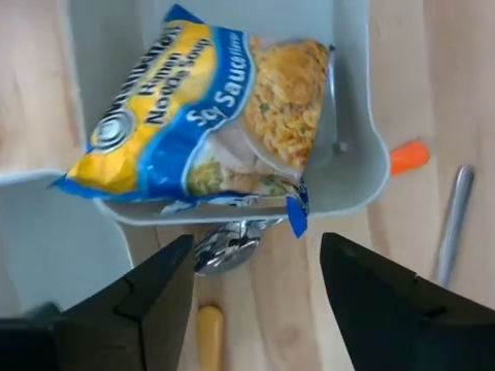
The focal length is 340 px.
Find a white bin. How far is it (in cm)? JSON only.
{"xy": [360, 164], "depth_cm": 17.8}
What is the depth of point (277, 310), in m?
0.246
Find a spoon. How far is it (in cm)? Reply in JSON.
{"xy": [230, 242], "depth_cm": 22.2}
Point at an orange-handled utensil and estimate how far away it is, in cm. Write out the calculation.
Pixel: (409, 156)
Edge pixels: (404, 145), (412, 169)
Apparent size = √((412 - 404)² + (169 - 145)²) = 25 px
Actual size ≈ 1.7 cm
Distance from the camera = focal length × actual size / apparent size = 340 × 1.7 / 25 = 23.1 cm
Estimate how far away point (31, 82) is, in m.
0.237
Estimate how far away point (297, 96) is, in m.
0.157
